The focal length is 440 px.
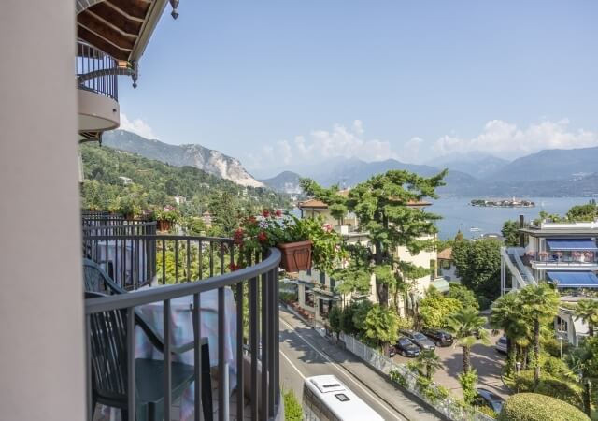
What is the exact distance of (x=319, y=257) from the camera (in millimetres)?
3338

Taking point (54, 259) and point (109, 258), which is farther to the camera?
point (109, 258)

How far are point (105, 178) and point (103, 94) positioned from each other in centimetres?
5555

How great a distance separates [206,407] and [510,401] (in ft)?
43.4

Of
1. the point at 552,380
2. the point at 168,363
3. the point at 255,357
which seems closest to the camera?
the point at 168,363

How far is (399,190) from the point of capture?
65.7ft

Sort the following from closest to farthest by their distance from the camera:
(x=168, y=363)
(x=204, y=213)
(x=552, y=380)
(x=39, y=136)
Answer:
(x=39, y=136)
(x=168, y=363)
(x=552, y=380)
(x=204, y=213)

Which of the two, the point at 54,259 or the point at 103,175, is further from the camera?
the point at 103,175

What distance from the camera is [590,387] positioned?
1416 centimetres

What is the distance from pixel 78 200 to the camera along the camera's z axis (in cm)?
84

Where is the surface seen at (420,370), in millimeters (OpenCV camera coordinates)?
(4557, 6000, 16547)

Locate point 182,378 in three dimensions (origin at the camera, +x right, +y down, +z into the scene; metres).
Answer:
(-0.50, 0.72, 1.87)

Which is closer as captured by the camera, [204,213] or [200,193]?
[204,213]

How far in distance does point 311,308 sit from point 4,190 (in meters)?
27.4

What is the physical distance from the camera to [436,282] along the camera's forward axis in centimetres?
2812

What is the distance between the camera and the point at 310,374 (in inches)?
685

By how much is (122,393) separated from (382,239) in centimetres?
1909

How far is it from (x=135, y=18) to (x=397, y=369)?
1606 centimetres

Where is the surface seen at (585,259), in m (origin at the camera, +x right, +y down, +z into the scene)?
(18.17, 3.11, 27.88)

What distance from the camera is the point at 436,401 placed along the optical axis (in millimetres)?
14766

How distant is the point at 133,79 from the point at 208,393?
556 centimetres

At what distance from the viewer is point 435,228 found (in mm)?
20219

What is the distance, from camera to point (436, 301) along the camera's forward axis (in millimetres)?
25609
